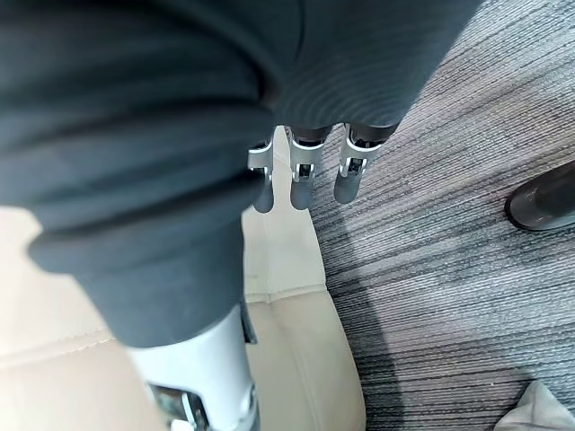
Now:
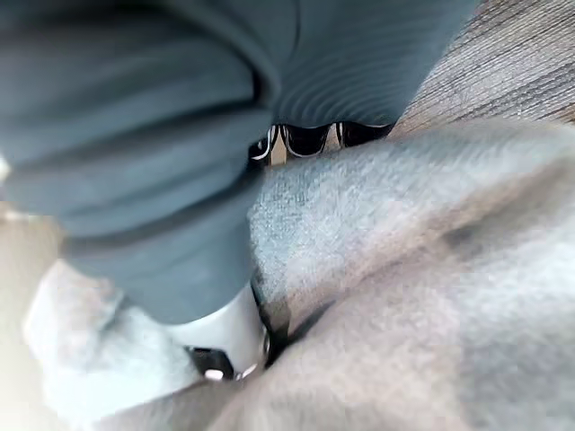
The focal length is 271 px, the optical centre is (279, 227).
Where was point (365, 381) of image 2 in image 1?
out of view
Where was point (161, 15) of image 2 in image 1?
on the gripper
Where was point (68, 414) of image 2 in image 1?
out of view
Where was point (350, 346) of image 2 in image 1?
out of view
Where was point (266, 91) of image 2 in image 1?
on the gripper
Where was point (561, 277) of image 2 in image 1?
out of view
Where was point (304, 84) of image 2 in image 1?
on the gripper
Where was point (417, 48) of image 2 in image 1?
on the gripper
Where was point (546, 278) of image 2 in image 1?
out of view
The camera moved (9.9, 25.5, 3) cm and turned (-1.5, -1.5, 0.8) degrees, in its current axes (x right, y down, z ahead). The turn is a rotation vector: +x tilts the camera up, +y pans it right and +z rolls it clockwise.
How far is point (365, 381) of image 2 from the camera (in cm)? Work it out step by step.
Match in image 1: out of view, so can't triangulate
Estimated depth ≈ 4.8 cm
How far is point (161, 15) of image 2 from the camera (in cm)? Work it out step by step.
Match in image 1: it moves with the camera, so can't triangulate
Estimated depth ≈ 4.0 cm
